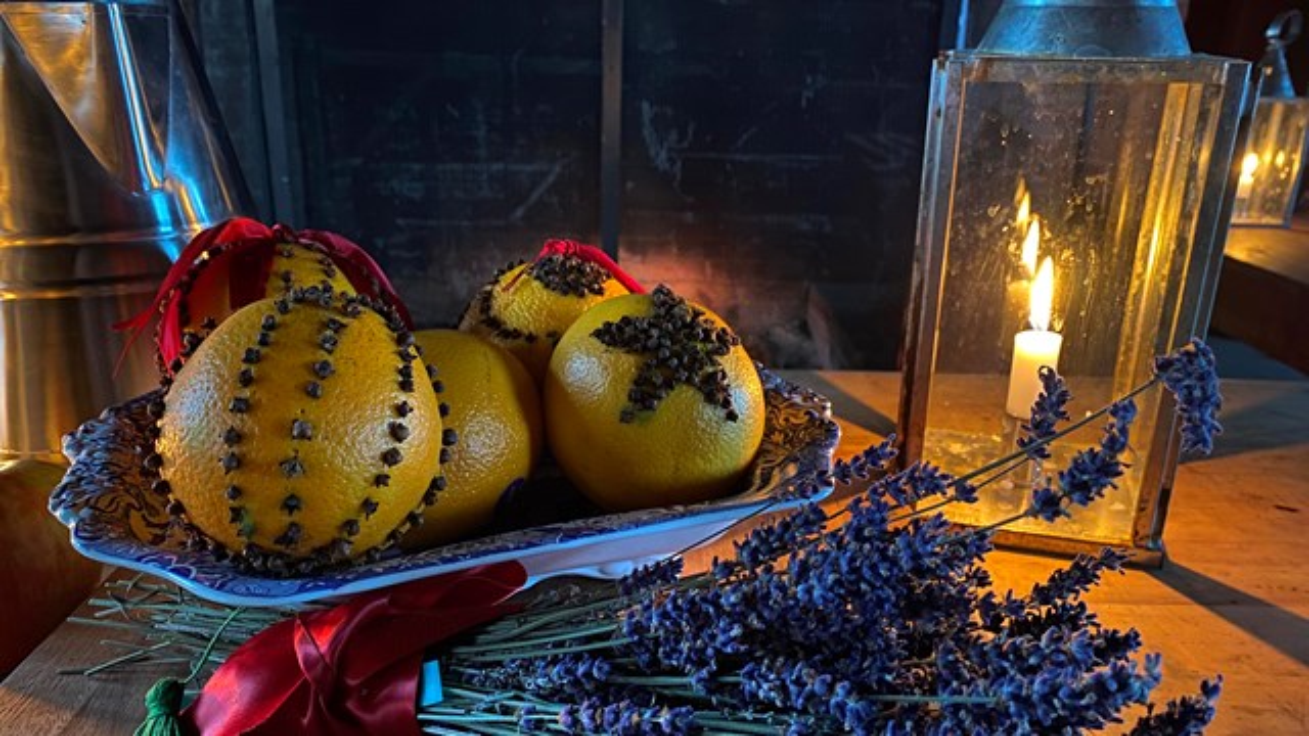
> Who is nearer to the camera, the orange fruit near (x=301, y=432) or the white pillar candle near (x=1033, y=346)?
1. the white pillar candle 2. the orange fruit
2. the orange fruit
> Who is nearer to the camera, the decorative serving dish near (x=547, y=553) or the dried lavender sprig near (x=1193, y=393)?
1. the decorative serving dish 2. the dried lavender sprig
2. the dried lavender sprig
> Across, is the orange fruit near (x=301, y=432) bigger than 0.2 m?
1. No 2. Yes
1. No
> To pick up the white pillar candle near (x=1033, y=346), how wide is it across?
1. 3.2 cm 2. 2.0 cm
2. 2.0 cm
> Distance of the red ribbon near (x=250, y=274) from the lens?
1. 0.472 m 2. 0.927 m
1. 0.472 m
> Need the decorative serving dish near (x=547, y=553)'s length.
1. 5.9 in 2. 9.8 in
2. 9.8 in
